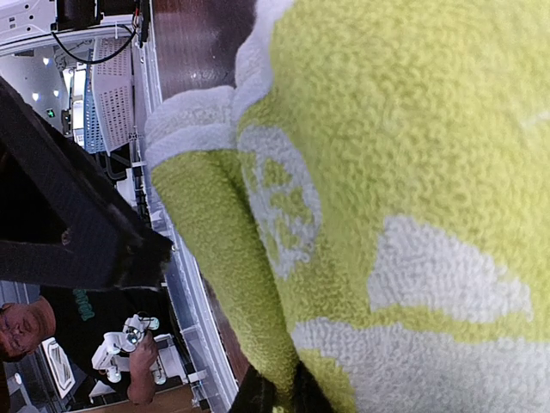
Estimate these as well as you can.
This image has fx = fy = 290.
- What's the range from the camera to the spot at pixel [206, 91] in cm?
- 8.5 cm
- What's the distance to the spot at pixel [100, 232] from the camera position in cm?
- 6.0 cm
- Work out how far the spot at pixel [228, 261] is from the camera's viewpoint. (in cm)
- 7.4 cm
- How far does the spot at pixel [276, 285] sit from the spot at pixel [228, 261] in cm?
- 1.4 cm
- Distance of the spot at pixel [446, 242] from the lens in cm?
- 3.8 cm
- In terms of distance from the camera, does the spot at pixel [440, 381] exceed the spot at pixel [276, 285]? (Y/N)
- N
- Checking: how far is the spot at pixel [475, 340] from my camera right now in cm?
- 3.5 cm
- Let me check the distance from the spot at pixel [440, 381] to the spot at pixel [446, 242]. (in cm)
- 2.6 cm
